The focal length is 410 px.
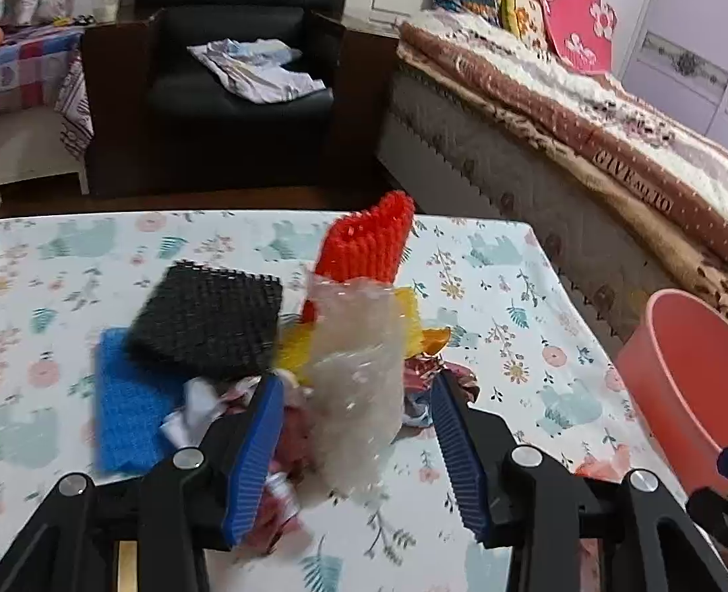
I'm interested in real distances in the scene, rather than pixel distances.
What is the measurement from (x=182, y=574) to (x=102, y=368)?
7.25 inches

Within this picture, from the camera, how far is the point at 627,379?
0.28 metres

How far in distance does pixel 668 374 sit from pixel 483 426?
24.8 centimetres

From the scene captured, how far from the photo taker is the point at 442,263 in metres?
0.33

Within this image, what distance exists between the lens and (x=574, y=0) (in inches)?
63.99

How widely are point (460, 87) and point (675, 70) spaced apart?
2424 millimetres

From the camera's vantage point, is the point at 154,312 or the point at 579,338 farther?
the point at 579,338

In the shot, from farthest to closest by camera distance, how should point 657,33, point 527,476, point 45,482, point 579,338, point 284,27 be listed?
point 657,33 → point 284,27 → point 579,338 → point 45,482 → point 527,476

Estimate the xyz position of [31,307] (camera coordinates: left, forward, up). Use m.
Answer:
(0.225, 0.208, -0.011)

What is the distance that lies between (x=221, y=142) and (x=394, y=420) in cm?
106.9

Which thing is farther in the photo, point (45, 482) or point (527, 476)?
point (45, 482)

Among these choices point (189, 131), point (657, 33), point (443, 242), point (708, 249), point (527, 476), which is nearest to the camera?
point (527, 476)

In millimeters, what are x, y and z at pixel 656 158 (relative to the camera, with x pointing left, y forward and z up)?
(-541, 575, 248)

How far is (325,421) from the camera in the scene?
6.06 inches

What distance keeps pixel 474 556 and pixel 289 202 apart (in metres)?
1.16

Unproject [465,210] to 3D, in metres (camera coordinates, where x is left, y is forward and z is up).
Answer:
(-0.251, 0.964, 0.208)

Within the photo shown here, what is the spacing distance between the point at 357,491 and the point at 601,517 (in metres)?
0.14

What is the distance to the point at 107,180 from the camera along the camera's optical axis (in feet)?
3.23

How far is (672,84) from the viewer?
1.95 m

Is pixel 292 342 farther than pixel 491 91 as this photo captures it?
No

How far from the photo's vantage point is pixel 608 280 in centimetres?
62.9

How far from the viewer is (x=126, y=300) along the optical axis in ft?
0.78

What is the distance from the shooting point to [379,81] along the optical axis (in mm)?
1102
